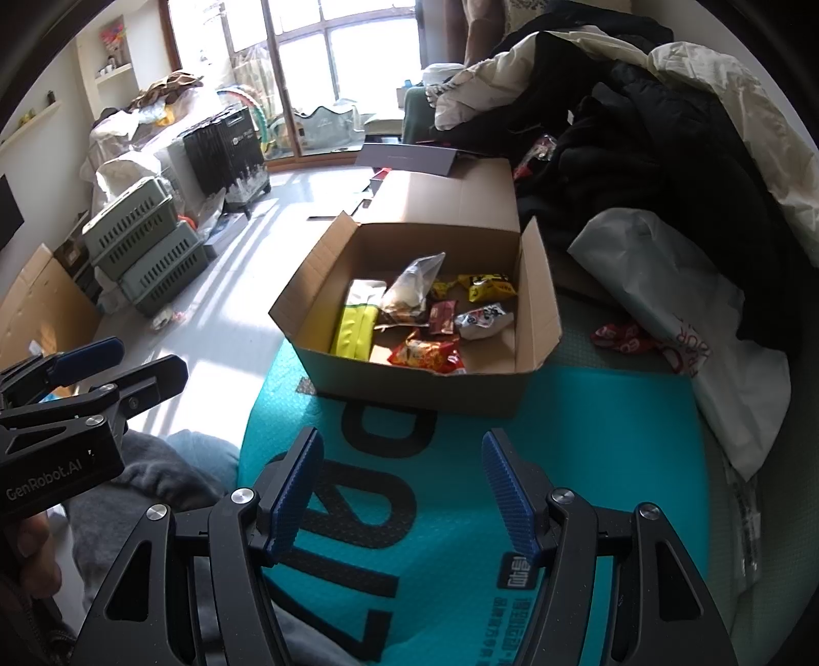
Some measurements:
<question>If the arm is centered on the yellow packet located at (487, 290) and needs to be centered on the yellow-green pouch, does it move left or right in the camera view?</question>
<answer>left</answer>
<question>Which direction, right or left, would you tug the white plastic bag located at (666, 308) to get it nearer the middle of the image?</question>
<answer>left</answer>
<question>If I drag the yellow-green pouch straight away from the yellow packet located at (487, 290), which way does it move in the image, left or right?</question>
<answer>left</answer>
